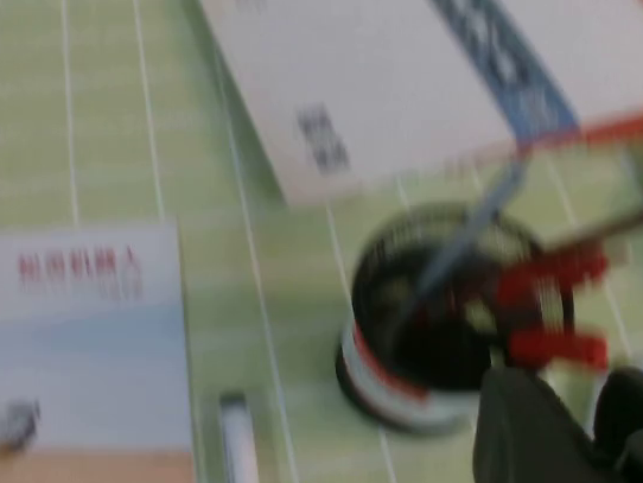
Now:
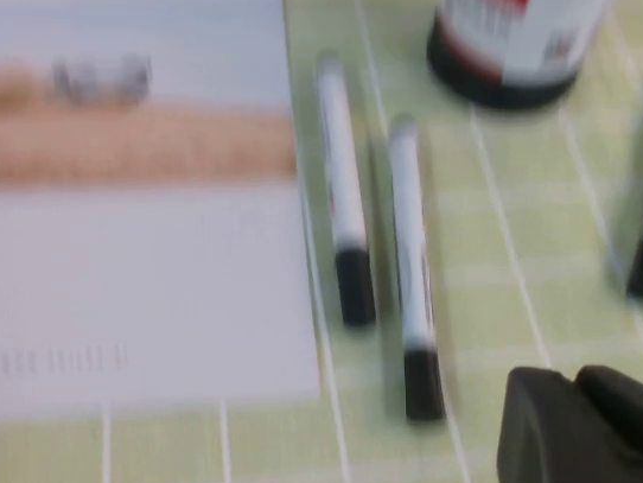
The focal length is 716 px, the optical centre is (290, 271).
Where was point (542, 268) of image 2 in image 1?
out of view
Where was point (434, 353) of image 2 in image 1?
out of view
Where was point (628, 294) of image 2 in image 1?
out of view
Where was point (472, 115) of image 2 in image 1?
[382, 436]
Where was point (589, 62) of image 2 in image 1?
hidden
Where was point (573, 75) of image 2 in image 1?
hidden
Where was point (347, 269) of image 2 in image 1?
out of view
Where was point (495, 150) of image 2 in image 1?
[408, 482]
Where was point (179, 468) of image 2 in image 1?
out of view
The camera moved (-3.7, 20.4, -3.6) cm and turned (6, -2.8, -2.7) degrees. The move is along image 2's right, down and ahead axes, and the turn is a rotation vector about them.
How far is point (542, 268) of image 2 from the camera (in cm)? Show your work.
Match in image 1: out of view, so can't triangulate
Estimated depth ≈ 33.9 cm
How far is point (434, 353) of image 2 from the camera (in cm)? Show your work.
Match in image 1: out of view, so can't triangulate
Estimated depth ≈ 30.5 cm
